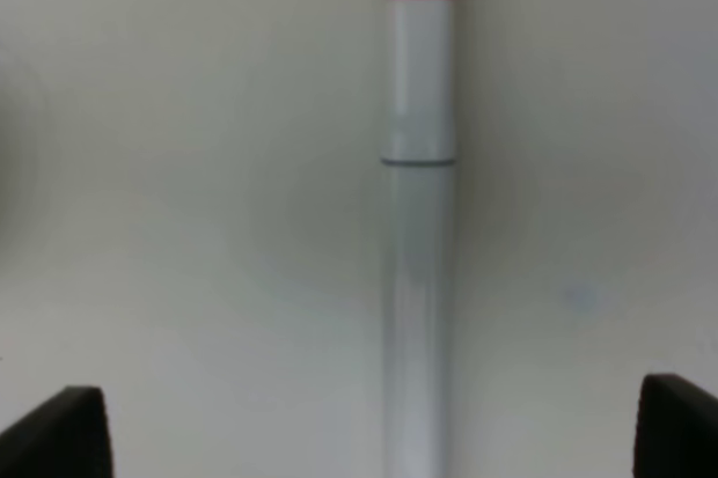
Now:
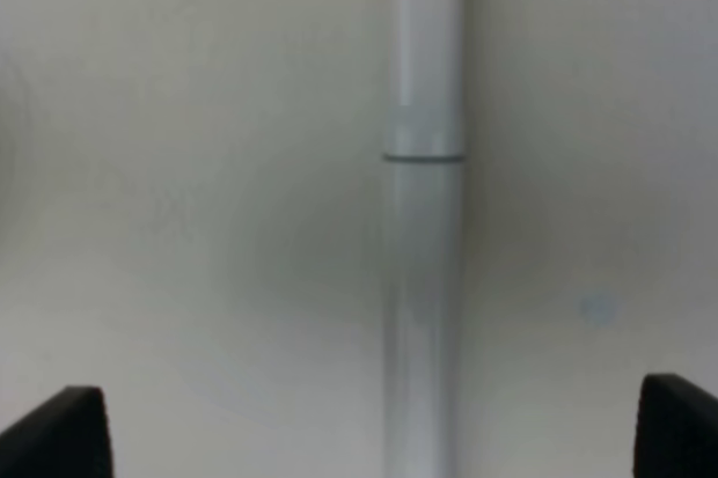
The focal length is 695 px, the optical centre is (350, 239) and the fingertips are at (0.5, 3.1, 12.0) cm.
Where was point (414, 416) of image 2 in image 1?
[410, 403]
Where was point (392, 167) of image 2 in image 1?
[388, 170]
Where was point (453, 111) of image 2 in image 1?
[445, 119]
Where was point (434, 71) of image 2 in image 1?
[428, 82]
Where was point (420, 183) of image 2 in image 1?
[415, 185]
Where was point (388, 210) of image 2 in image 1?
[385, 210]
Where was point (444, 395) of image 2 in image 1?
[438, 382]
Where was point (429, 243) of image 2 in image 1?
[423, 241]
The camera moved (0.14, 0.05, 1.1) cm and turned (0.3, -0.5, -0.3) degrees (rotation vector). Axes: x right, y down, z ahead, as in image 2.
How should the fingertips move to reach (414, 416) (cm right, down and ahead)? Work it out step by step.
Match in image 1: (410, 403)
Lens distortion: small
Without the rotation = (410, 403) rotated by (-0.3, 0.5, 0.3) degrees = (415, 407)
Disparity in y = 407 - 416 = -9 px, too small to triangulate
Estimated depth ≈ 15.4 cm
Right of the camera = (x - centre x) · depth / focal length = (414 - 350) · 15.4 / 695 = 1.4 cm
Down from the camera = (y - centre y) · depth / focal length = (416 - 239) · 15.4 / 695 = 3.9 cm
From the fingertips = (right, down, depth) - fingertips = (1.4, 3.9, 15.4) - (0.5, 3.1, 12.0) = (0.9, 0.8, 3.4) cm
Between the fingers? no
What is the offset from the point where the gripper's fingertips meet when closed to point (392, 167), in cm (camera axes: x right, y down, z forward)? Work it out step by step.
Match in image 1: (388, 170)
Lens distortion: small
Without the rotation = (388, 170) rotated by (-0.3, 0.5, 0.3) degrees = (394, 174)
Disparity in y = 174 - 167 = 7 px, too small to triangulate
Estimated depth ≈ 13.9 cm
Right of the camera = (x - centre x) · depth / focal length = (392 - 350) · 13.9 / 695 = 0.8 cm
Down from the camera = (y - centre y) · depth / focal length = (167 - 239) · 13.9 / 695 = -1.4 cm
From the fingertips = (right, down, depth) - fingertips = (0.8, -1.4, 13.9) - (0.5, 3.1, 12.0) = (0.3, -4.5, 1.9) cm
Between the fingers? no
